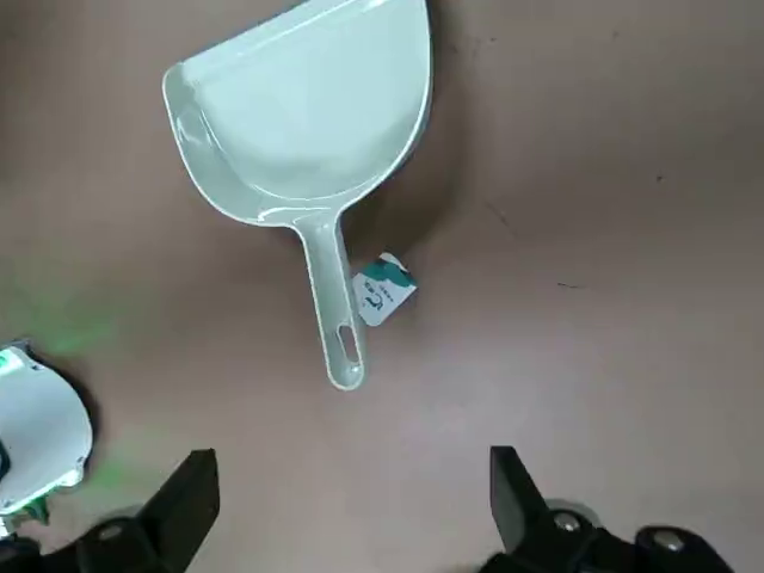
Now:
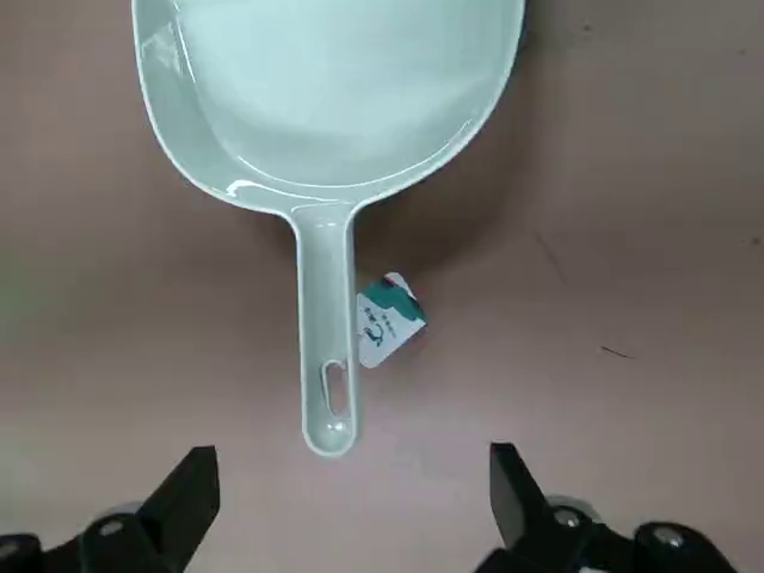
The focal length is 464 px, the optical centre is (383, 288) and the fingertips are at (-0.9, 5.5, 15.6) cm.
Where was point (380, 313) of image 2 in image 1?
[377, 285]
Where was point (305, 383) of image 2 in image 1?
[325, 342]
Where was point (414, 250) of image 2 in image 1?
[398, 232]
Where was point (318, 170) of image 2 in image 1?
[312, 186]
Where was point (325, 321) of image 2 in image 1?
[331, 296]
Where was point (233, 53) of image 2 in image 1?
[239, 113]
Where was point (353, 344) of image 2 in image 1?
[354, 309]
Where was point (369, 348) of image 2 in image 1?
[371, 312]
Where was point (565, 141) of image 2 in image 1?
[495, 126]
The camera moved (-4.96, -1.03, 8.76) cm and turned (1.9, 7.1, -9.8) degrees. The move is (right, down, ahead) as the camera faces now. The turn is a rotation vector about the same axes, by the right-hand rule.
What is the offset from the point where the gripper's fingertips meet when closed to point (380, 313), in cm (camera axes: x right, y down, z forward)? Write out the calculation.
In image 1: (377, 285)
Lens distortion: small
With the camera's turn undone = (377, 285) rotated by (-1.9, -7.1, 9.8) degrees = (319, 294)
Disparity in x = 319 - 380 = -61 px
Pixels from centre = 319 - 383 = -64 px
Depth = (focal length × move right - pixels from centre × move ahead) / disparity = (464 × (-4.96) - (-64) × 8.76) / (-61) = (-2301.44 - (-560.64)) / (-61) = -1740.8 / (-61) = 28.5 cm
Right of the camera = (x - centre x) × depth / focal length = (380 - 383) × 28.5 / 464 = -0.2 cm
Down from the camera = (y - centre y) × depth / focal length = (313 - 288) × 28.5 / 464 = 1.5 cm
From the fingertips = (right, down, depth) - fingertips = (-0.2, 1.5, 28.5) - (-0.9, 5.5, 15.6) = (0.7, -4.0, 12.9) cm
Between the fingers? no
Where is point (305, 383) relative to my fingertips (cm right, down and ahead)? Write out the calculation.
In image 1: (325, 342)
Lens distortion: small
With the camera's turn undone = (325, 342) rotated by (-1.9, -7.1, 9.8) degrees = (255, 343)
Disparity in x = 255 - 305 = -50 px
Pixels from centre = 255 - 383 = -128 px
Depth = (focal length × move right - pixels from centre × move ahead) / disparity = (464 × (-4.96) - (-128) × 8.76) / (-50) = (-2301.44 - (-1121.28)) / (-50) = -1180.16 / (-50) = 23.6 cm
Right of the camera = (x - centre x) × depth / focal length = (305 - 383) × 23.6 / 464 = -4.0 cm
Down from the camera = (y - centre y) × depth / focal length = (383 - 288) × 23.6 / 464 = 4.8 cm
From the fingertips = (right, down, depth) - fingertips = (-4.0, 4.8, 23.6) - (-0.9, 5.5, 15.6) = (-3.1, -0.7, 8.0) cm
Between the fingers? no
